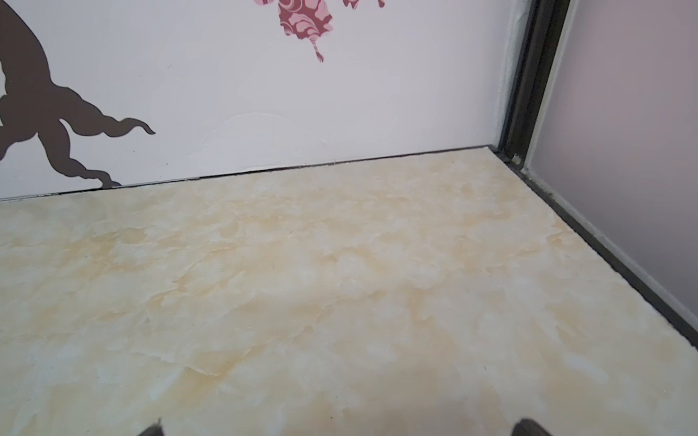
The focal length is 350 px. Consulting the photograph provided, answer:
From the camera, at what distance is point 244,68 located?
0.44 metres

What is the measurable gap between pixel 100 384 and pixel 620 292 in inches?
15.10

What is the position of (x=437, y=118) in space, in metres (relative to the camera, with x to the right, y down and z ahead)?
(0.123, -0.129, 0.508)

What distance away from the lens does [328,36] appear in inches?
17.45

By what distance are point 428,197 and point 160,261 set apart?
0.28 metres

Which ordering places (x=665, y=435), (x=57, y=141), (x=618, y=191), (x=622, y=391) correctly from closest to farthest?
(x=665, y=435)
(x=622, y=391)
(x=618, y=191)
(x=57, y=141)

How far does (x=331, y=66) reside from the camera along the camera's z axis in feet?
1.50

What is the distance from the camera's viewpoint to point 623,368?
226 mm

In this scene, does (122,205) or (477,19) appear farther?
(477,19)

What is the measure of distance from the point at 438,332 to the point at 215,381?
0.16 metres

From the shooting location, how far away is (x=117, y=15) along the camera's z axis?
39.7 cm

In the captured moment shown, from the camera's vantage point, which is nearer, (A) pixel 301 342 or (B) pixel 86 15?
(A) pixel 301 342

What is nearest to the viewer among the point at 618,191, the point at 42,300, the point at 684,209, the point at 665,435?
the point at 665,435

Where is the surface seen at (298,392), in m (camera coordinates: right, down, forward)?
(-0.033, 0.105, 0.219)

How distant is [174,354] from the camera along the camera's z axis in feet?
0.80

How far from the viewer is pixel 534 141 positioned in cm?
50.1

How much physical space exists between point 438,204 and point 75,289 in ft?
1.16

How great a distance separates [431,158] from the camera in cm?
46.7

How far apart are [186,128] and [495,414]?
1.485 ft

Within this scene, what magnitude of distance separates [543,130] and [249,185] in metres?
0.39

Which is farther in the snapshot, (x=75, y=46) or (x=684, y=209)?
(x=75, y=46)

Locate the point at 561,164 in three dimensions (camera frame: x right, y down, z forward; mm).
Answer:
(266, -61, 456)

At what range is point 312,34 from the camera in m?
0.44
